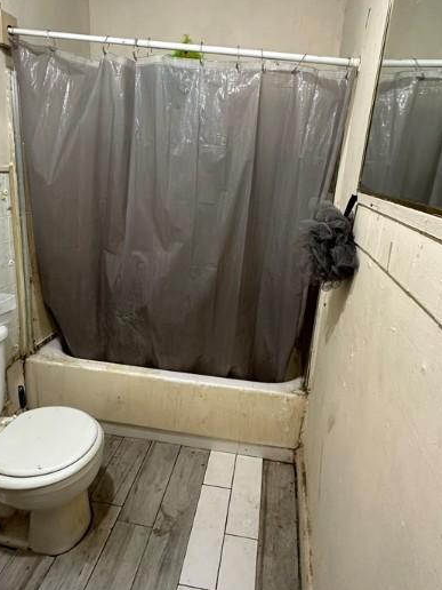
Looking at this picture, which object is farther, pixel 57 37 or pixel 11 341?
pixel 11 341

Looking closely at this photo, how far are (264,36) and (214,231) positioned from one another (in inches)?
44.6

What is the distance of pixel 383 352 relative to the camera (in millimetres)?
655

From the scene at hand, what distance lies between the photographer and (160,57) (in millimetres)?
1200

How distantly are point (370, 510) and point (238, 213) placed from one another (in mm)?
1050

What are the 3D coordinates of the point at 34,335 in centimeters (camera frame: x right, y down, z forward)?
(-91, 18, 169)

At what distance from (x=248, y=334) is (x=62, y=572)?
1.03 metres

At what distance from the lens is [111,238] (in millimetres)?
1505

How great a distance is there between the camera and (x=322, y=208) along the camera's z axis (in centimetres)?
100

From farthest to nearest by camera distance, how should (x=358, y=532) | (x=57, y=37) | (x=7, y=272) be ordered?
1. (x=7, y=272)
2. (x=57, y=37)
3. (x=358, y=532)

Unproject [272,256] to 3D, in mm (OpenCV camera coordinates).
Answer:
(226, -181, 1431)

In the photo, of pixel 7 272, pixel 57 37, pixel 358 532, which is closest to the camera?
pixel 358 532

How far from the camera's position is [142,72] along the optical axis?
1227 millimetres

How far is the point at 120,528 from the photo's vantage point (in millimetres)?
1326

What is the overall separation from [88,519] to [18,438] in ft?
1.34

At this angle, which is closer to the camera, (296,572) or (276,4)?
(296,572)

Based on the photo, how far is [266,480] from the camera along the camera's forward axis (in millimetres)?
1527

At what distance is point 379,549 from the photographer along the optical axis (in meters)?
0.61

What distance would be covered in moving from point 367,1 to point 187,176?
89cm

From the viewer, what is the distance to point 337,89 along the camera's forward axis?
45.4 inches

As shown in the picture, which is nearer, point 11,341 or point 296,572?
point 296,572

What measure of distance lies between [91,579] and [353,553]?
2.92 feet

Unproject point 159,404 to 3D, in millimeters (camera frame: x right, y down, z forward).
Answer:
(-279, 477, 1601)
